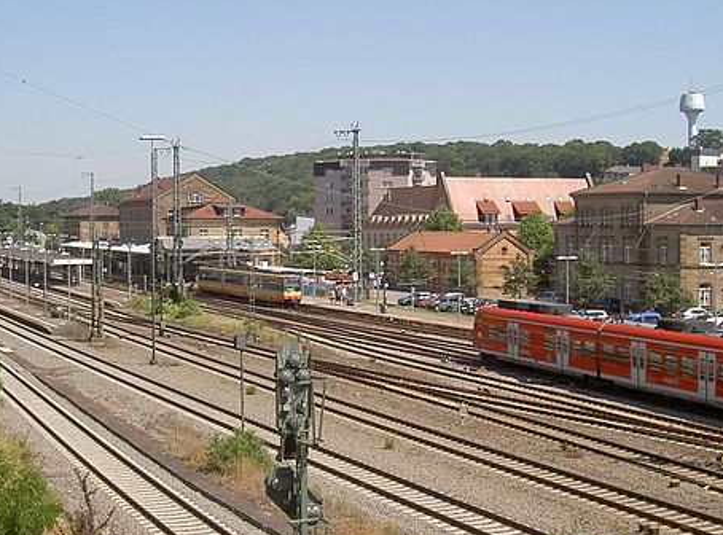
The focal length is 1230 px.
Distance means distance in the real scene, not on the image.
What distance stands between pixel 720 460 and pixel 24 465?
16.3 m

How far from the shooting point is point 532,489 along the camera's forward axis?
25568 millimetres

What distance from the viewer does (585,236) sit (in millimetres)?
76519

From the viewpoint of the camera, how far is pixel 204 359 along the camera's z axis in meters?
50.0

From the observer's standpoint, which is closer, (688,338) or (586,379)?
(688,338)

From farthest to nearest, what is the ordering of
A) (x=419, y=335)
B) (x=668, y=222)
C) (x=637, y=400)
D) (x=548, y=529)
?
(x=668, y=222)
(x=419, y=335)
(x=637, y=400)
(x=548, y=529)

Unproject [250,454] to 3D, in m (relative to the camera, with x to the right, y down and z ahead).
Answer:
(-2.47, 4.18, 27.49)

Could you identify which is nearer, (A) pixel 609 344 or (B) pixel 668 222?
(A) pixel 609 344

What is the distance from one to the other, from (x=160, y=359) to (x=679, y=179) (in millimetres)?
36940

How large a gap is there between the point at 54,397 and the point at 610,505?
22249mm

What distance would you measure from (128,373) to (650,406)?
769 inches

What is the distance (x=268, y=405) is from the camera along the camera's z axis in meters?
37.8

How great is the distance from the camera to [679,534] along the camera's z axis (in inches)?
854

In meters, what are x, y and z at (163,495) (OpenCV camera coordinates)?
(-4.06, 4.68, 25.14)

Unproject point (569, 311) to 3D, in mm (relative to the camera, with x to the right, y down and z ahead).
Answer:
(7282, 1537, 43506)

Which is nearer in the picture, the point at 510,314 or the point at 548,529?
the point at 548,529

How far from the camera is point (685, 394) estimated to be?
114 ft

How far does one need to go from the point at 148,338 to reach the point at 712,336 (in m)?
31.0

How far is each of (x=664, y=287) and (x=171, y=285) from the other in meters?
29.3

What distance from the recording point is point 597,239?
75538 mm

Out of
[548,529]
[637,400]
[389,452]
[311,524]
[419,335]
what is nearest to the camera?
[311,524]

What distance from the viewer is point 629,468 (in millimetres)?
27313

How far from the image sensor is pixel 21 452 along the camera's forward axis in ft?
67.6
